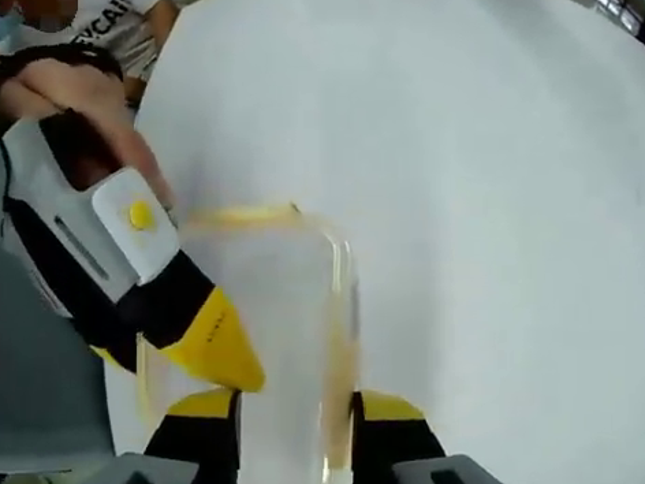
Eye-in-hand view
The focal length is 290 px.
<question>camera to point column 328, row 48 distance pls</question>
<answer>Point column 328, row 48 sits about 25.7 cm away.</answer>
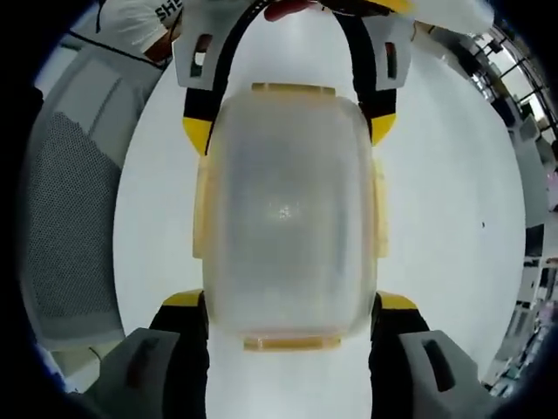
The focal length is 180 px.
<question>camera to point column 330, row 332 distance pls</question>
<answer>Point column 330, row 332 sits about 9.5 cm away.</answer>
